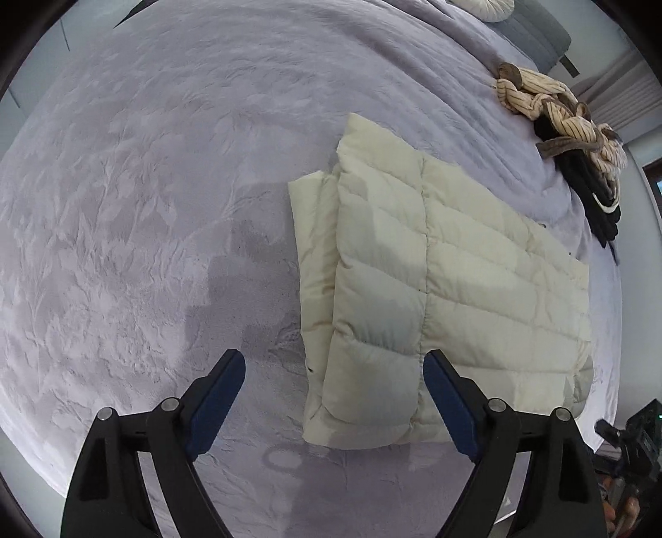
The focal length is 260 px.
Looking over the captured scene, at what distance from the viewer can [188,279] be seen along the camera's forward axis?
17.2 centimetres

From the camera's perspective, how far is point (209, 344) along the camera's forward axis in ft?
0.55

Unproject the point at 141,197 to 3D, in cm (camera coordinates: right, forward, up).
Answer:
(-17.0, 17.2, 7.5)

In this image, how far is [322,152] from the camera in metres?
0.23

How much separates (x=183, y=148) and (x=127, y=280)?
13.3 centimetres

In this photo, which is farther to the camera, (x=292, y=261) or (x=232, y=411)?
(x=292, y=261)

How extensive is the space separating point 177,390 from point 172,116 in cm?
26.5

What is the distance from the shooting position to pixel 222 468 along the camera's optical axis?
5.56 inches

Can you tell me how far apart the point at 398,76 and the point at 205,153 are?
32.1 centimetres

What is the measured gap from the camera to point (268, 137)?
0.21 meters

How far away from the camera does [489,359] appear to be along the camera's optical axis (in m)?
0.19

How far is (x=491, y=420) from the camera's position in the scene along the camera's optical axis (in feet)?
0.20

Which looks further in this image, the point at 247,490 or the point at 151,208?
the point at 151,208

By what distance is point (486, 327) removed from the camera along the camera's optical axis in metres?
0.20

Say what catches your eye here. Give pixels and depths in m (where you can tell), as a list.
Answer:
- lilac bedspread (144,207): 0.172 m
- grey headboard (534,28)
- cream quilted puffer jacket (446,290)

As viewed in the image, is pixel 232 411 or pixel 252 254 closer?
pixel 232 411

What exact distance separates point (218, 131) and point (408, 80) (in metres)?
0.31

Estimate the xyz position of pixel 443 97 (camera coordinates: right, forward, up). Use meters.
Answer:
(0.189, 0.320, 0.314)
